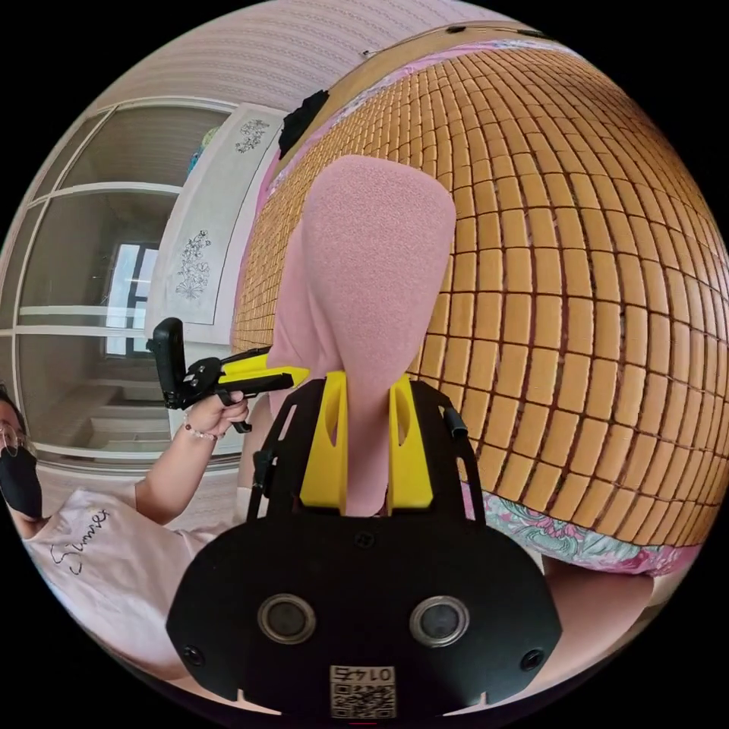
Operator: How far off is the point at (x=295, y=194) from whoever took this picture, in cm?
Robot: 47.7 cm
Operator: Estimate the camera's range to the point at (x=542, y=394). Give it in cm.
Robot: 11.4 cm
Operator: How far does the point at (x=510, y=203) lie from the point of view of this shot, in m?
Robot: 0.118 m
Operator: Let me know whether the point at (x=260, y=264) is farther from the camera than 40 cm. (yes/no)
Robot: yes
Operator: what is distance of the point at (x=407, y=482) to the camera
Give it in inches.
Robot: 2.5 in
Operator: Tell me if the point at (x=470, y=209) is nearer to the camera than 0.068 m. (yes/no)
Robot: no
